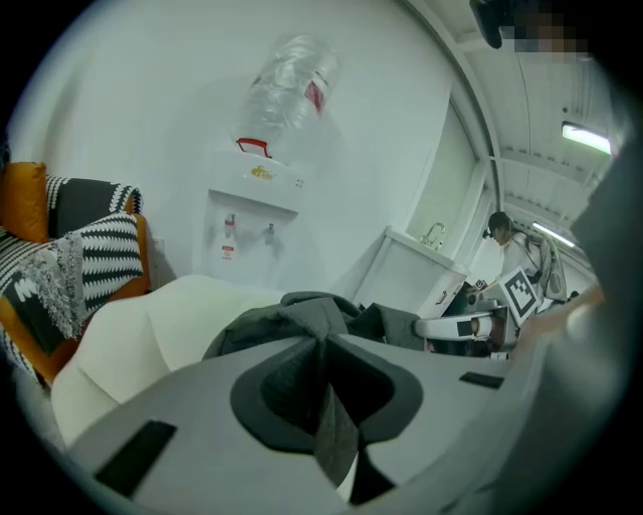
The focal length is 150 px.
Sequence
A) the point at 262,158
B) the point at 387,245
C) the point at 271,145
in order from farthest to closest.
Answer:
the point at 387,245 → the point at 271,145 → the point at 262,158

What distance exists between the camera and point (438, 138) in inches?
34.40

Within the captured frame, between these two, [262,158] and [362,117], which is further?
[362,117]

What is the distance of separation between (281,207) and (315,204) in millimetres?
388

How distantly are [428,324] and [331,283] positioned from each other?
0.884m

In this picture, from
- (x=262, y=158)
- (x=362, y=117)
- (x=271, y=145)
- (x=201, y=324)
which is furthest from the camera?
(x=362, y=117)

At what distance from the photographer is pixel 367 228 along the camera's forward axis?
0.958 metres

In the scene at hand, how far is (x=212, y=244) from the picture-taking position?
1.234 feet

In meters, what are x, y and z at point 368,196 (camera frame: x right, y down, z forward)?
(0.282, -0.354, 0.854)

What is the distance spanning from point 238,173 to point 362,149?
0.690m

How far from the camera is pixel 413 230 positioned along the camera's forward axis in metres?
1.389

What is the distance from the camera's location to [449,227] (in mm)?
1837

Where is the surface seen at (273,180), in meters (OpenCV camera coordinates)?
(-0.120, -0.190, 0.352)

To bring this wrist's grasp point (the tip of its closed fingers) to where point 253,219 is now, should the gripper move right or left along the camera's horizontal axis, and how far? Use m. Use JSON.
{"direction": "left", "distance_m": 0.192}

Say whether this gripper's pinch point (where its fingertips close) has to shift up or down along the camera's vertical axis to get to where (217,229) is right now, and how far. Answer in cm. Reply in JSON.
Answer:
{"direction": "up", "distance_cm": 12.3}

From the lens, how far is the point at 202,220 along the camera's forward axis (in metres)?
0.326

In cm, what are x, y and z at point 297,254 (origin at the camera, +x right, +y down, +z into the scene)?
(-13.1, -0.3, 83.8)

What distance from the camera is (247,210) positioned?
0.366 m

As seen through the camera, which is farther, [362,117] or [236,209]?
[362,117]

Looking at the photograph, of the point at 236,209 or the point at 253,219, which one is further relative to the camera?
the point at 253,219

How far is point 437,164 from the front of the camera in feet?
3.790

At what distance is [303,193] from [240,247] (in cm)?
24.4

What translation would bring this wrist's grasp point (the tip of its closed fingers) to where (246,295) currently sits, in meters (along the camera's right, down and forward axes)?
(-0.202, 0.050, 0.255)

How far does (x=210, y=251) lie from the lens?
38.1 centimetres

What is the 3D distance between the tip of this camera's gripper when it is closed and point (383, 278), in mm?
1025

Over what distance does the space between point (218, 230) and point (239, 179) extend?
15.0cm

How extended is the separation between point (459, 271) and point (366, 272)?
25.60 inches
